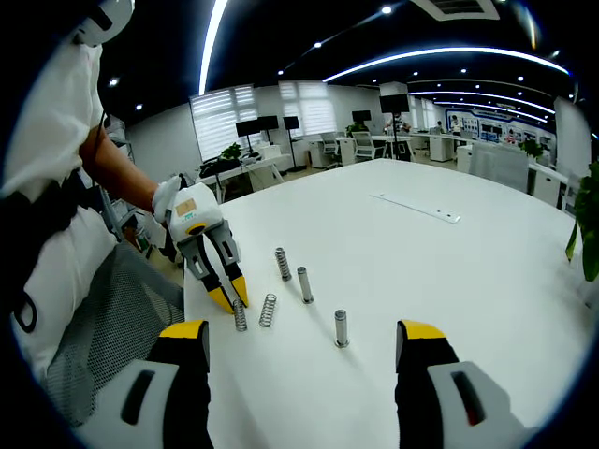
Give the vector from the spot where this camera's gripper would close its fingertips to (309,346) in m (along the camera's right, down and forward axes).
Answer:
(0.003, 0.076, 0.081)

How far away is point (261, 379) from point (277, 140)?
16.795 feet

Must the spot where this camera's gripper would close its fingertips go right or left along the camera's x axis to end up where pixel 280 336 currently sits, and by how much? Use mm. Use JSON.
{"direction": "left", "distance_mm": 34}

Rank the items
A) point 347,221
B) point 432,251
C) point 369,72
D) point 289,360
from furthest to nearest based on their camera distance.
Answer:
point 369,72
point 347,221
point 432,251
point 289,360

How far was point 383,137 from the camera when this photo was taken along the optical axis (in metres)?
3.298

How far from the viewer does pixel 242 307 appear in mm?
276

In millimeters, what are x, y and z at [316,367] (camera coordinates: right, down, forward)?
(15, 150, 180)

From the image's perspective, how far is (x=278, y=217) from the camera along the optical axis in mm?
567

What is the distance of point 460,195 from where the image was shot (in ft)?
1.640

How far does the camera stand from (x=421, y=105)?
206.82 inches

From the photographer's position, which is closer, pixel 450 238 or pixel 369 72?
pixel 450 238

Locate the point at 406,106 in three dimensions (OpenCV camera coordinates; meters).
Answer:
(1.809, -2.196, 2.589)

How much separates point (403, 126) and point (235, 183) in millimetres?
3861

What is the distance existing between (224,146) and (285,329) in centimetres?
476.9

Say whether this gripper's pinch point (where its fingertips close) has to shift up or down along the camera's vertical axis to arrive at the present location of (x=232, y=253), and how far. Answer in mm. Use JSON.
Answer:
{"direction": "up", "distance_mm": 30}

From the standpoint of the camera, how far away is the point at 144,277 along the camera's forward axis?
0.269 metres

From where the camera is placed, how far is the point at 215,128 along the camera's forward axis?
3.829 meters

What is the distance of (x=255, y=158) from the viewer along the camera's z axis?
7.207ft

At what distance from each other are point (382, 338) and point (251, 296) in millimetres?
206

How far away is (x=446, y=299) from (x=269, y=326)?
253mm

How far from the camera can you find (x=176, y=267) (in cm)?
184.7

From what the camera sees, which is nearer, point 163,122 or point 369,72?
point 163,122

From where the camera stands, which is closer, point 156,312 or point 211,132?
point 156,312

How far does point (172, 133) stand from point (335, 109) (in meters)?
4.432

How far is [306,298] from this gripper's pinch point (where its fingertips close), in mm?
146

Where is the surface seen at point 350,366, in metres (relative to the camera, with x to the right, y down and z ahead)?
(0.051, 0.147, 0.174)

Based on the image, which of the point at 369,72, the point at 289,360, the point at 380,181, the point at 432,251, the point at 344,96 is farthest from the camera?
the point at 344,96
